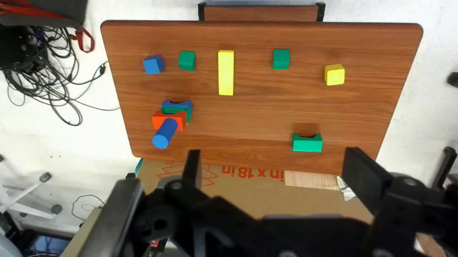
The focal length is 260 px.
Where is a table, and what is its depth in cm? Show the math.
Location: (257, 114)
Edge pixels: (112, 73), (399, 96)
Size in pixels = sqrt((399 - 112)^2 + (96 - 73)^2) = 288 px
True size ≈ 58.8 cm
Depth = focal length * true size / size in pixels = 260 * 58.8 / 288 = 53.1 cm
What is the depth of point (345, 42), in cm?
46.6
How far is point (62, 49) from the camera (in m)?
1.34
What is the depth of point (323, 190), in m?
0.63
